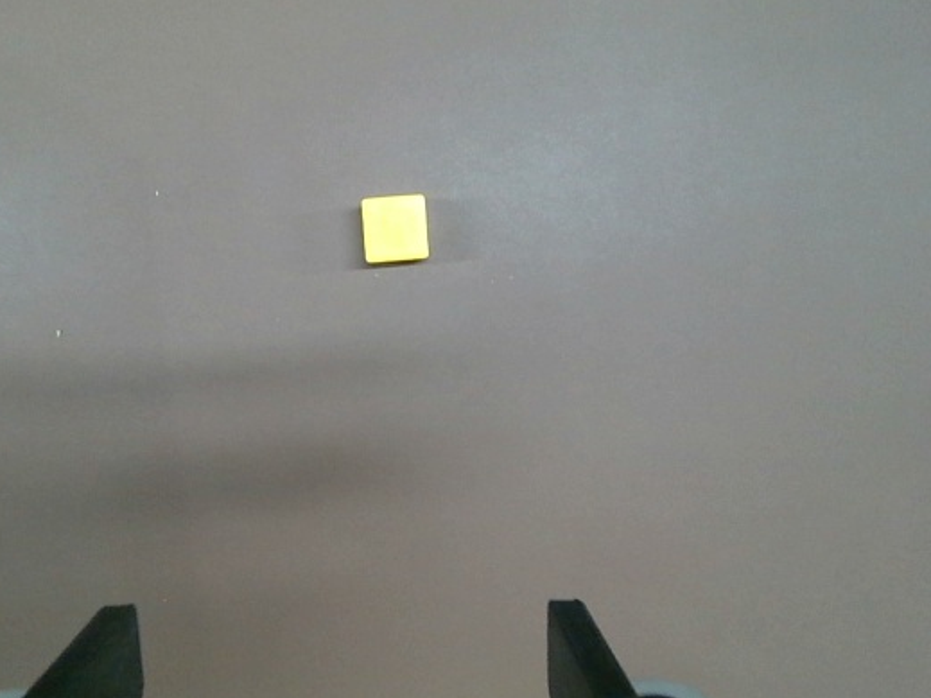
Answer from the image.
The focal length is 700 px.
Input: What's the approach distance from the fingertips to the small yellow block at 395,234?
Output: 40.4 centimetres
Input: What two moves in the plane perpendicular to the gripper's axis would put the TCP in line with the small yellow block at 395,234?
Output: 1.9 centimetres to the right / 11.5 centimetres up
